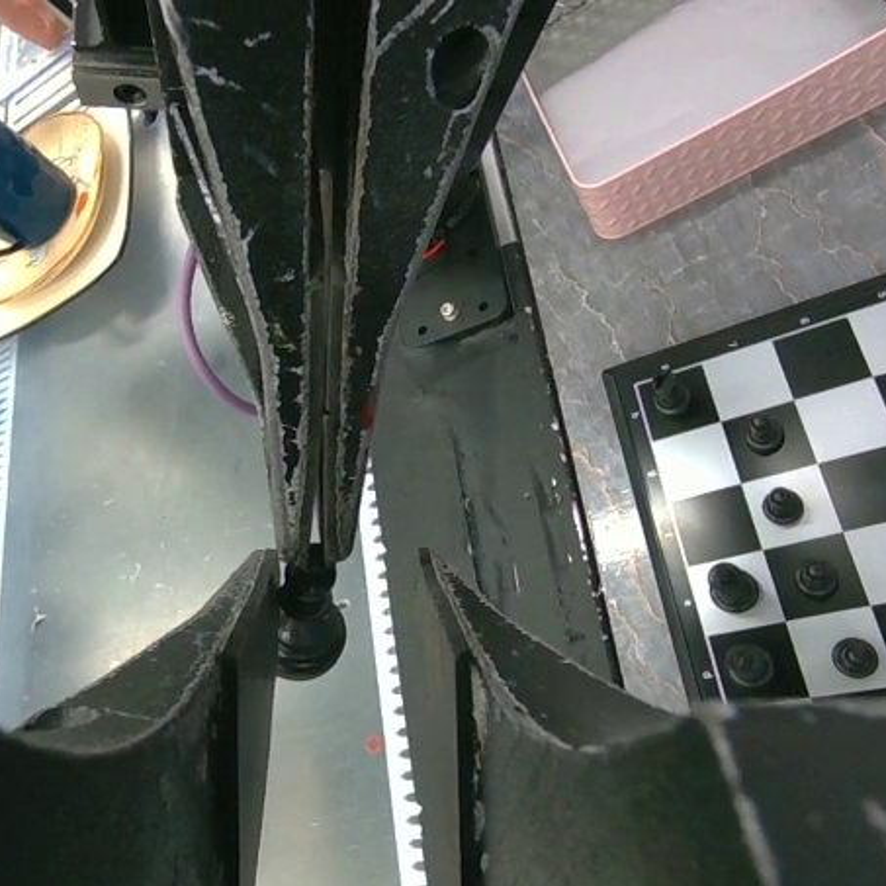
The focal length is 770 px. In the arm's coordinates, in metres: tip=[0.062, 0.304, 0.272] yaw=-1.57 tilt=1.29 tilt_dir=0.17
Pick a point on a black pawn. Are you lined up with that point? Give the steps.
Black pawn: at (736, 591)
Going straight down, the gripper lands at: (344, 564)
Error right in the picture: about 0.055 m
Error up in the picture: about 0.029 m (as if seen from straight overhead; perspective puts the point's pixel below the landing spot)
Picture right, in the arm's axes = (cos(yaw), sin(yaw)) = (cos(-1.57), sin(-1.57)) = (0.001, -1.000)
Picture up, in the arm's axes = (-sin(yaw), cos(yaw)) = (1.000, 0.001)
Move = error right * picture right + error up * picture up = 0.055 * (0.001, -1.000) + 0.029 * (1.000, 0.001) = (0.029, -0.055) m
Goal = tip + move = (0.062, 0.304) + (0.029, -0.055) = (0.091, 0.249) m
Length of the move = sqrt(0.029^2 + (-0.055)^2) = 0.062 m
Lined up (within 0.02 m)? 0.062 >= 0.02, so no
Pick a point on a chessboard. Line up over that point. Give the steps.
Chessboard: at (804, 441)
Going straight down, the gripper lands at: (344, 564)
Error right in the picture: about 0.093 m
Error up in the picture: about 0.093 m
Picture right, in the arm's axes = (cos(yaw), sin(yaw)) = (cos(-1.57), sin(-1.57)) = (0.001, -1.000)
Picture up, in the arm's axes = (-sin(yaw), cos(yaw)) = (1.000, 0.001)
Move = error right * picture right + error up * picture up = 0.093 * (0.001, -1.000) + 0.093 * (1.000, 0.001) = (0.093, -0.093) m
Goal = tip + move = (0.062, 0.304) + (0.093, -0.093) = (0.155, 0.211) m
Length of the move = sqrt(0.093^2 + (-0.093)^2) = 0.132 m
Already lined up (within 0.02 m)? 0.132 >= 0.02, so no
